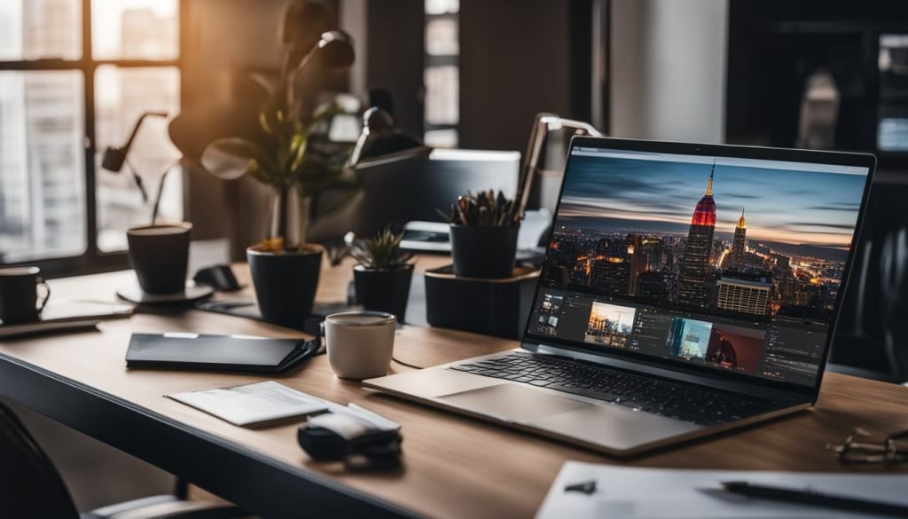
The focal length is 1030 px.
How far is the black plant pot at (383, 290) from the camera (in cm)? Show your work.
Edge pixels: (352, 283), (411, 283)
Real size ≈ 9.6 cm
Size in pixels = 411 − 352 = 59 px
Distance from the camera = focal length × real size / size in pixels = 1030 × 9.6 / 59 = 167.6 cm
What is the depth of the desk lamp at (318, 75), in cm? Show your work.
Edge pixels: (350, 36), (286, 104)
Real size ≈ 17.0 cm
Size in pixels = √((350 − 286)² + (104 − 36)²) = 93 px
Distance from the camera = focal length × real size / size in pixels = 1030 × 17.0 / 93 = 188.3 cm
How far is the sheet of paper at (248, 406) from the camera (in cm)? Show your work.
Edge pixels: (166, 396), (331, 406)
Real size ≈ 18.8 cm
Size in pixels = √((331 − 166)² + (406 − 396)²) = 165 px
Distance from the camera = focal length × real size / size in pixels = 1030 × 18.8 / 165 = 117.4 cm
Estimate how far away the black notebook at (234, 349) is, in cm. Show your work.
Edge pixels: (126, 348), (314, 354)
Real size ≈ 25.5 cm
Size in pixels = √((314 − 126)² + (354 − 348)²) = 188 px
Distance from the camera = focal length × real size / size in pixels = 1030 × 25.5 / 188 = 139.7 cm
